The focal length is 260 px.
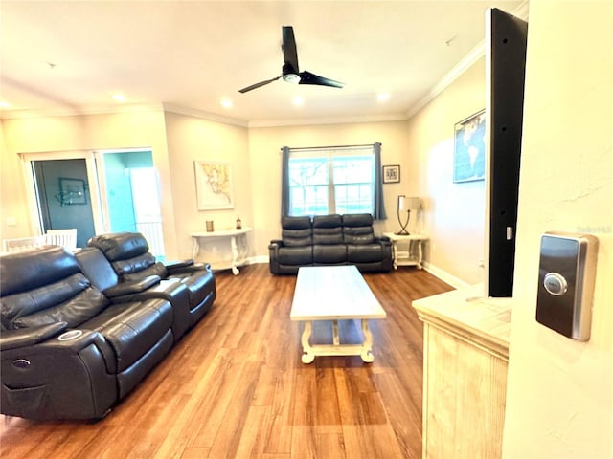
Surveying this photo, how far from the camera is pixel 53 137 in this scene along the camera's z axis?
417 centimetres

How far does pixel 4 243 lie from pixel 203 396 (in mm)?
3878

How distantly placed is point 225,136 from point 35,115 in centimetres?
284

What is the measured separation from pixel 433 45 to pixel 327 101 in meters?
1.79

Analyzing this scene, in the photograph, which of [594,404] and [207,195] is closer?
[594,404]

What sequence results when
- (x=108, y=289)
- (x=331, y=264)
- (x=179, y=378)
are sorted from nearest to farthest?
(x=179, y=378)
(x=108, y=289)
(x=331, y=264)

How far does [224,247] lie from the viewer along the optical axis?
490cm

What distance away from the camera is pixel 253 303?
3271mm

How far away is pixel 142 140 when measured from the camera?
4.14 metres

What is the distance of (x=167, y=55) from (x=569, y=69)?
11.1 ft

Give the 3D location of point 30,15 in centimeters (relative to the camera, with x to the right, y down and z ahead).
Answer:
(-222, -172, 211)

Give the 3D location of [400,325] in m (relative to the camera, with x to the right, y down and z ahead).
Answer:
(0.93, 0.94, 2.58)

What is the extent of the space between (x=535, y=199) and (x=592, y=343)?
0.24 m

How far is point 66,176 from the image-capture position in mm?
4453

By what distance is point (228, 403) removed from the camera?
1668mm

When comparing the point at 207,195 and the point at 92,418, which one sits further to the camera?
the point at 207,195

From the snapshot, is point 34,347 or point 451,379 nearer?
point 451,379

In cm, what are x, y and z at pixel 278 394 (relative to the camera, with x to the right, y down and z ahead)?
(-18, 108, 172)

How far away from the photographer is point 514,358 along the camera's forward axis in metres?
0.53

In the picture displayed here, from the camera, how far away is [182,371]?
1993 millimetres

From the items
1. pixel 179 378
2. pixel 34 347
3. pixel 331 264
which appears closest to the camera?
pixel 34 347

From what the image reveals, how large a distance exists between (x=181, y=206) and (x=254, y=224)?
1.42 meters

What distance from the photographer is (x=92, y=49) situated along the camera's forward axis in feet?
8.48
